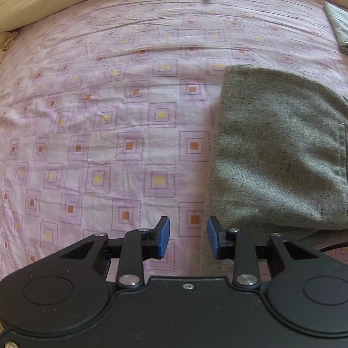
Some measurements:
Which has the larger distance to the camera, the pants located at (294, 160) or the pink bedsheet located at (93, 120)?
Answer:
The pink bedsheet lies farther out.
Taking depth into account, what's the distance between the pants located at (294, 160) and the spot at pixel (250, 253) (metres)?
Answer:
Roughly 0.147 metres.
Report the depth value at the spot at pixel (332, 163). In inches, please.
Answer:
Estimated at 6.8 inches.
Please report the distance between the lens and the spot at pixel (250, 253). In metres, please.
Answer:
Around 0.078 metres.
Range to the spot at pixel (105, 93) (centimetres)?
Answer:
Depth: 28.2 centimetres.
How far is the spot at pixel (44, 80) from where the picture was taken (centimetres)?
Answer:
The spot at pixel (44, 80) sits about 31.9 centimetres away.
